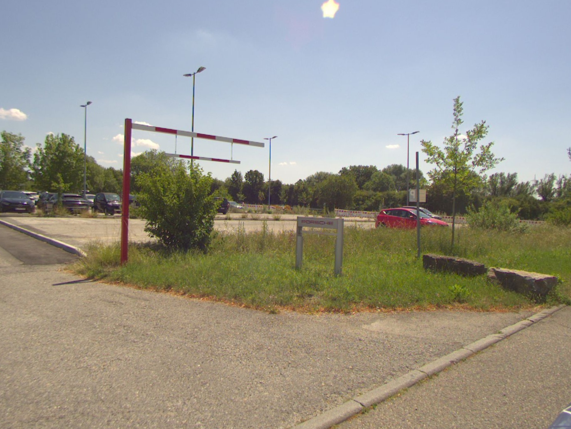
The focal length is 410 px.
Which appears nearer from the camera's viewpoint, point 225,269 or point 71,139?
point 225,269

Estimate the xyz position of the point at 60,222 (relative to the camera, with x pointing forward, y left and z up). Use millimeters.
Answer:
(17947, 10360, -391)

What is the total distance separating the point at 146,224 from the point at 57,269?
2382mm

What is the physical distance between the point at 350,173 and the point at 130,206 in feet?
233

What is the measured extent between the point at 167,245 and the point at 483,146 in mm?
10294

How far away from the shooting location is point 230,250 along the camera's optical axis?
9231 millimetres

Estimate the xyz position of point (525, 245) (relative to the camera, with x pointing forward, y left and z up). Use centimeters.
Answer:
(1349, -745, -92)

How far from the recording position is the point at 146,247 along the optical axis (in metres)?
8.43

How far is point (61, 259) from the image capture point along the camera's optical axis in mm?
8190

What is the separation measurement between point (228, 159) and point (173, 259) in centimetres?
265

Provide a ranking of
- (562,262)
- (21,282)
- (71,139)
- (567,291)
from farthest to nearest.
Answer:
(71,139)
(562,262)
(567,291)
(21,282)

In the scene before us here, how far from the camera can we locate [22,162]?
47330 mm

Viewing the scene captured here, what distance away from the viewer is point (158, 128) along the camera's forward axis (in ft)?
26.4

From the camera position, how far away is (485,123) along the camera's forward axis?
508 inches

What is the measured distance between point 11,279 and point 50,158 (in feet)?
166

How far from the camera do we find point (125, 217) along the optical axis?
760 cm

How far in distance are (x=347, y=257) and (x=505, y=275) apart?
3168mm

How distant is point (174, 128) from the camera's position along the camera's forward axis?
27.2ft

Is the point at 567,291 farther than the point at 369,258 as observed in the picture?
No

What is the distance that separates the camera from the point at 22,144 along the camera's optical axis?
4855cm

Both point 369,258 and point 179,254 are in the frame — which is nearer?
point 179,254

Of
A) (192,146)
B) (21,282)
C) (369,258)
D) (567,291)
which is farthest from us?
(192,146)

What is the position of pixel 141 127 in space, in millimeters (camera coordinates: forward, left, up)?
(7764, 2829, 1636)
